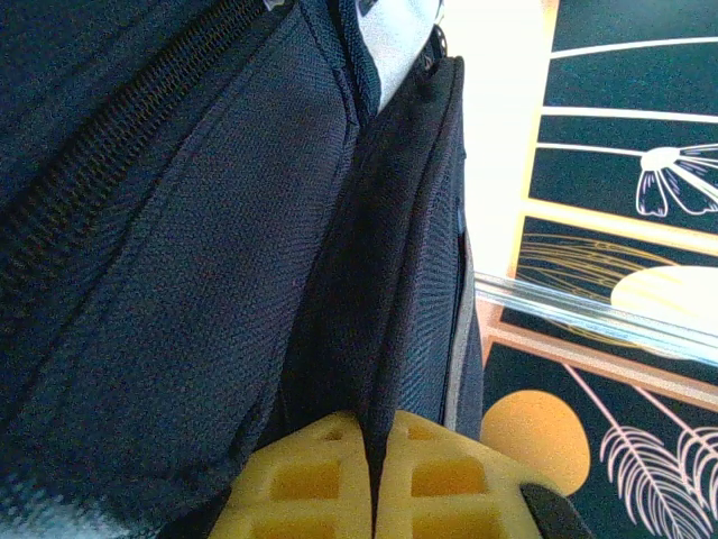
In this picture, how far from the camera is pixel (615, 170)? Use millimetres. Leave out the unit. 541
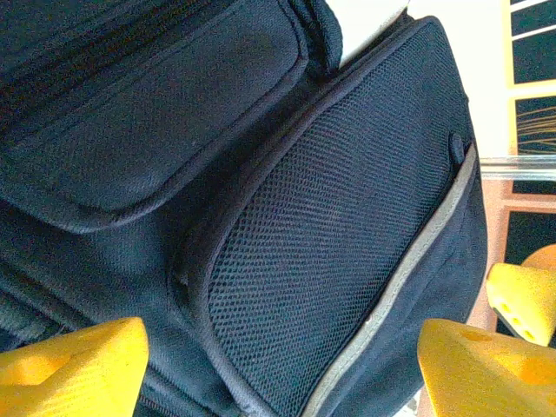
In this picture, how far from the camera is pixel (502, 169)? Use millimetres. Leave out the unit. 803
